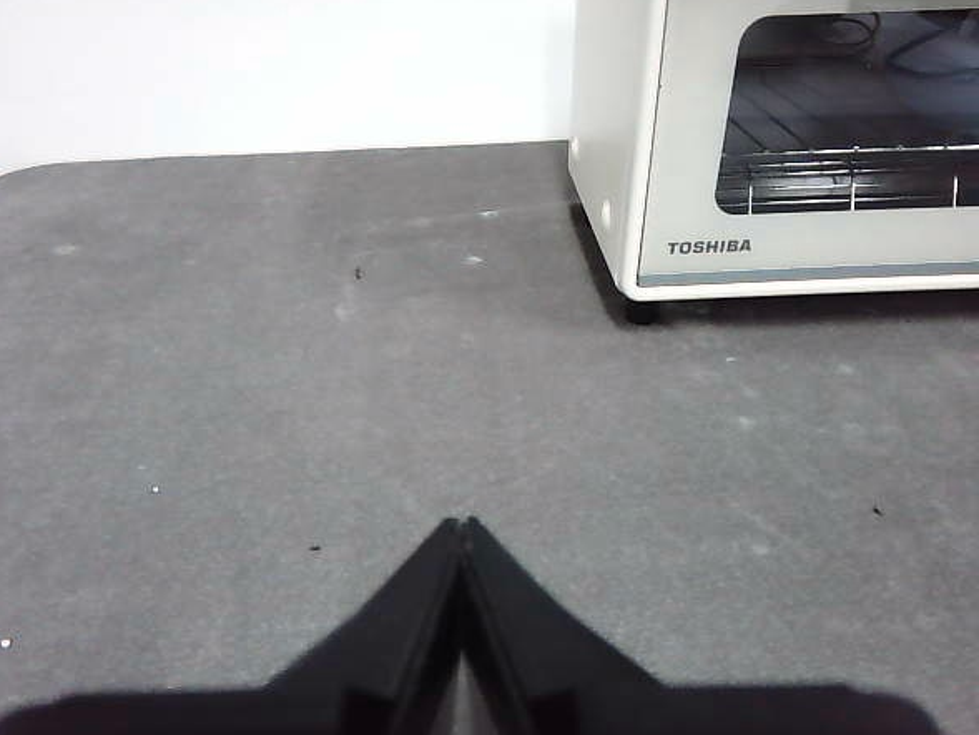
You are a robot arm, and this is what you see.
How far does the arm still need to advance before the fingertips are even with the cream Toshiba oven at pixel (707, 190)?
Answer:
10.7 inches
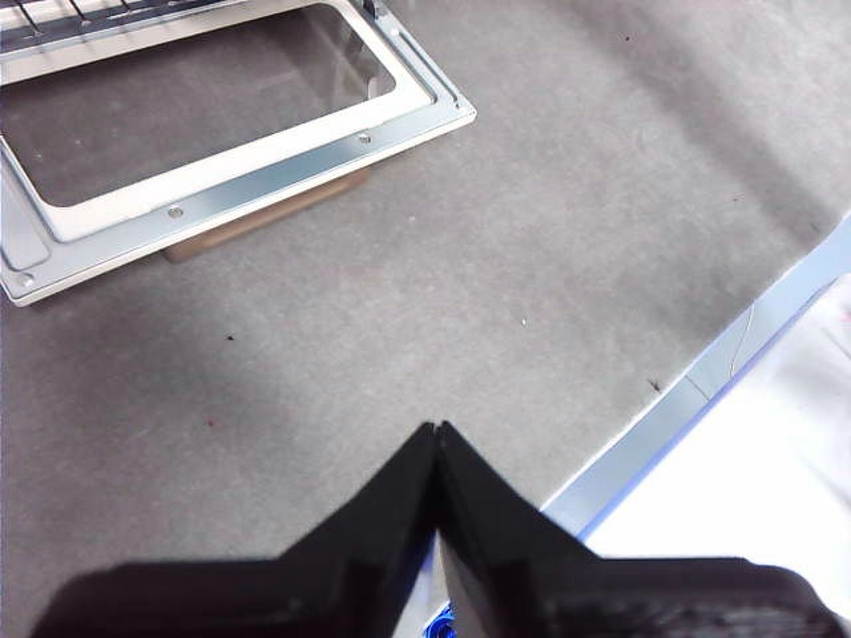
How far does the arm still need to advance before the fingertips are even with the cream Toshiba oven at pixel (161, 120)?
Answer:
12.2 inches
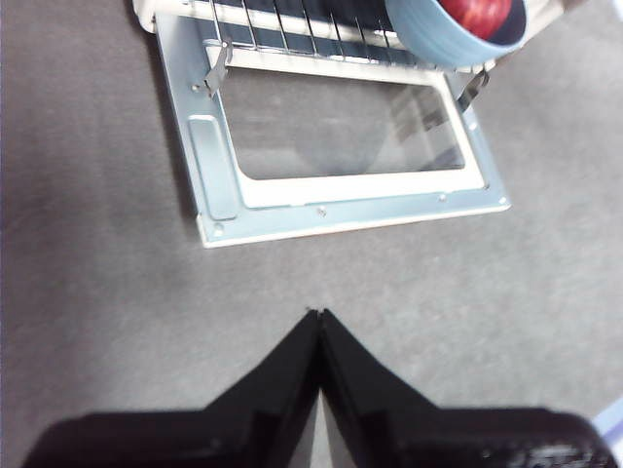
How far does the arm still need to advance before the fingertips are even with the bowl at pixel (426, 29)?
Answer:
9.8 inches
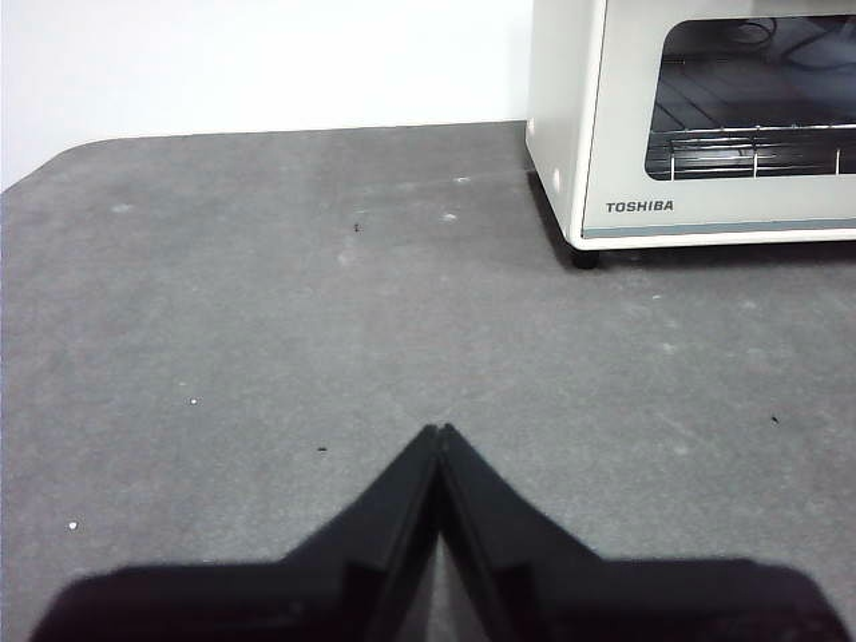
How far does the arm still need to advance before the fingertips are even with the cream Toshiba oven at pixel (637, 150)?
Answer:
10.6 inches
